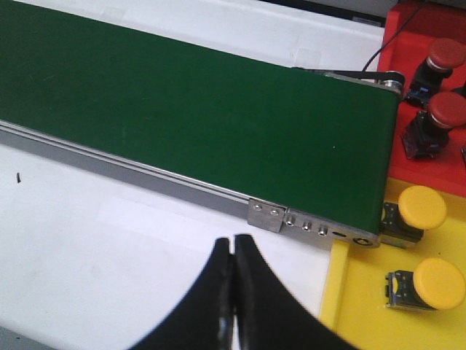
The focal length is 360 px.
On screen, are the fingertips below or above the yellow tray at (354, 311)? above
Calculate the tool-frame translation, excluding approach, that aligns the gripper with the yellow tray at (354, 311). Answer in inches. 4 inches right; 7 inches down
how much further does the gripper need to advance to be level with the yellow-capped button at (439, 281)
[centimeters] 13 centimeters
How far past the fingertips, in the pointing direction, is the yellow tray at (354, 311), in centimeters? 17 centimeters
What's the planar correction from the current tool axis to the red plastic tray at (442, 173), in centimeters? 22 centimeters right; 7 centimeters down
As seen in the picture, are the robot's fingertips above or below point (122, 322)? above
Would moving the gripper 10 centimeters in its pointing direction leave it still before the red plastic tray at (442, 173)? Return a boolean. true
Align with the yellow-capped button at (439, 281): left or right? right
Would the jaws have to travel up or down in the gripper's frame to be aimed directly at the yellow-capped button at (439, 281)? down
